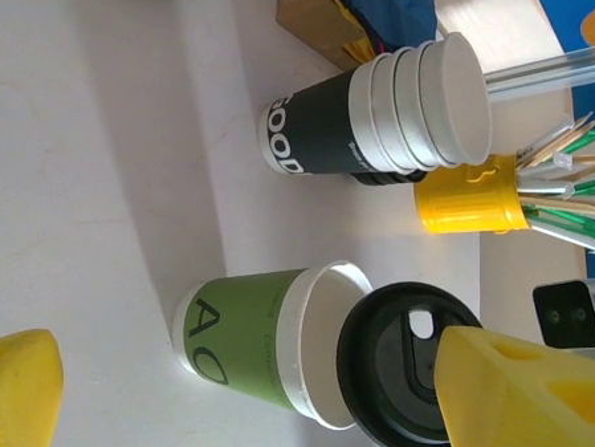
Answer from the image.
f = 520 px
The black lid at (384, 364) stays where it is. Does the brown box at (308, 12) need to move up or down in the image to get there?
down
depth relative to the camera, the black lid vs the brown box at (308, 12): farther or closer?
closer
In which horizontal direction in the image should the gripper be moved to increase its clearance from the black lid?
left
